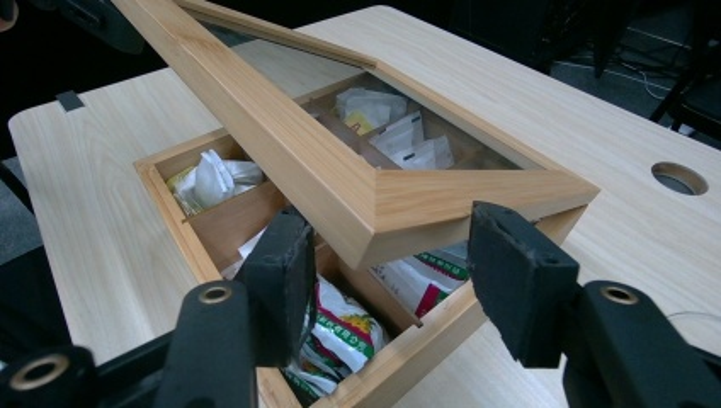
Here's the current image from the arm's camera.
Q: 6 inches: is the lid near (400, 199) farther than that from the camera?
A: No
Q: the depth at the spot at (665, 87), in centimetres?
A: 169.0 centimetres
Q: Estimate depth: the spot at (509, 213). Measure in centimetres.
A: 9.0 centimetres
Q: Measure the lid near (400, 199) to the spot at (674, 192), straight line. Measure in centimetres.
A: 40.1 centimetres
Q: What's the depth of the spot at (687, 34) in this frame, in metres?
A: 1.766 metres
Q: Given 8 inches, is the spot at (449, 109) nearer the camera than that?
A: No
